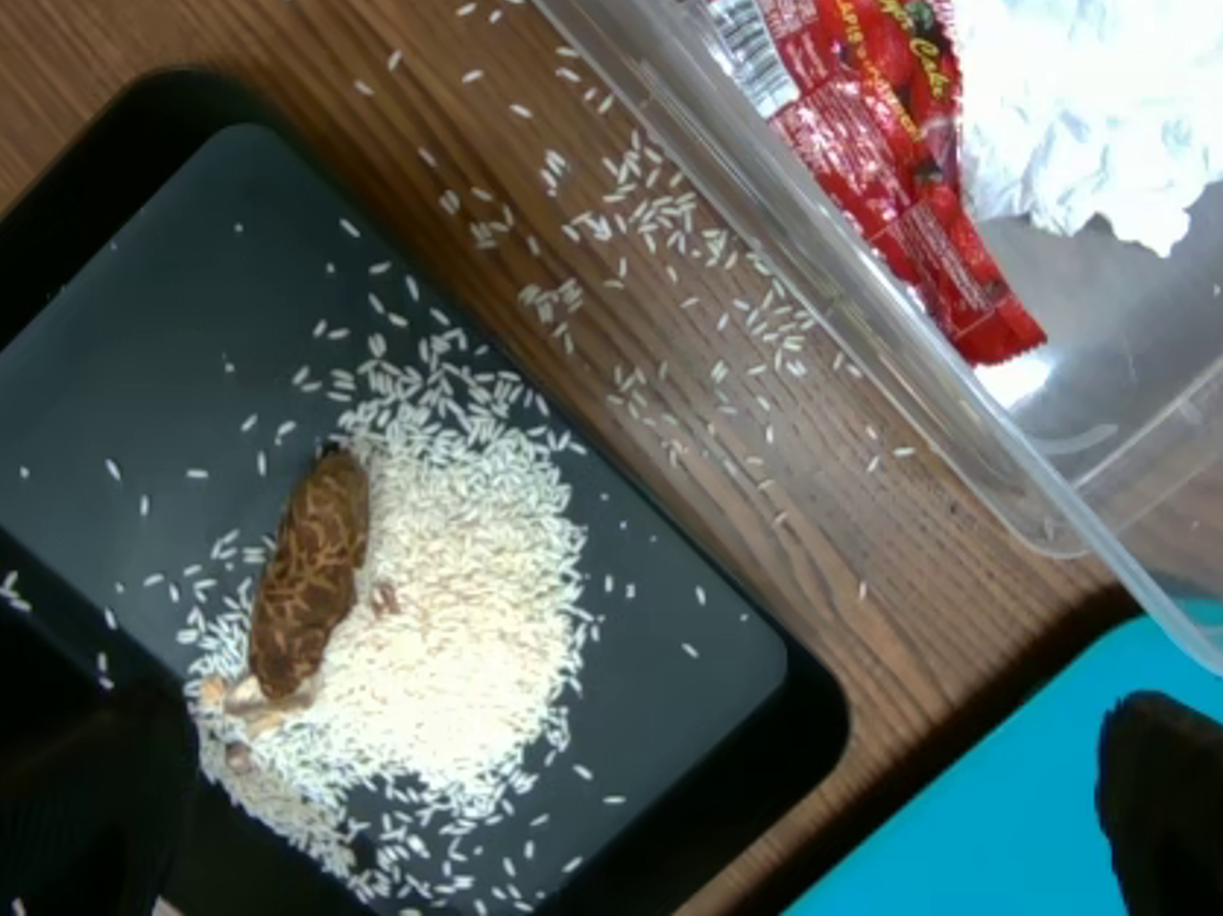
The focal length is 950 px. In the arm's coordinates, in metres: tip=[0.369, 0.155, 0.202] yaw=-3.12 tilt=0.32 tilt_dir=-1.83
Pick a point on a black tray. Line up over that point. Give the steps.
Black tray: pixel (185, 291)
Where the gripper would land: (591, 402)
Offset right in the picture ≈ -0.120 m
Offset up in the picture ≈ 0.034 m
Picture right, in the arm's axes = (cos(yaw), sin(yaw)) = (cos(-3.12), sin(-3.12)) = (-1.000, -0.022)
Picture up, in the arm's axes = (-sin(yaw), cos(yaw)) = (0.022, -1.000)
Move = offset right × picture right + offset up × picture up = -0.120 × (-1.000, -0.022) + 0.034 × (0.022, -1.000) = (0.121, -0.031) m
Target = tip + move = (0.369, 0.155) + (0.121, -0.031) = (0.490, 0.124) m
Length of the move = √(0.121² + (-0.031)²) = 0.125 m
Lined up already (within 0.02 m)? 0.125 ≥ 0.02, so no
